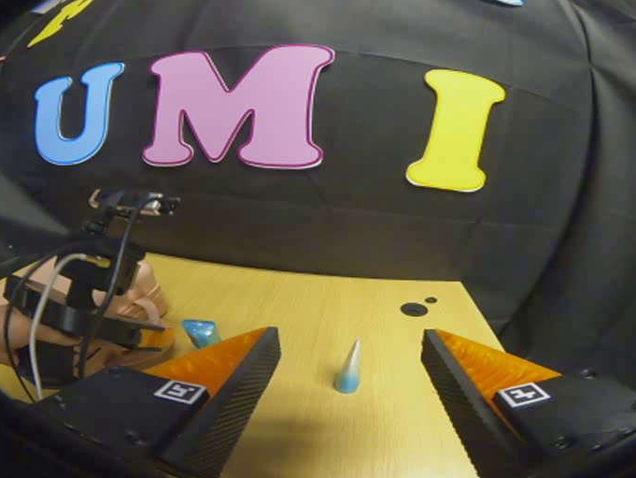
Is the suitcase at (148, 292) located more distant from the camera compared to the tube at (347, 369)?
yes
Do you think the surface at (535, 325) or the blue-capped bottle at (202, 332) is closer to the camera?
blue-capped bottle at (202, 332)
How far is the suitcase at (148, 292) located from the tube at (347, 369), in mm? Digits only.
341
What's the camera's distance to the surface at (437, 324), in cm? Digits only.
47.2
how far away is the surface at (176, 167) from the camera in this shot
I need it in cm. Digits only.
51.0
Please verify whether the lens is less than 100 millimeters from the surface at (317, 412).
no
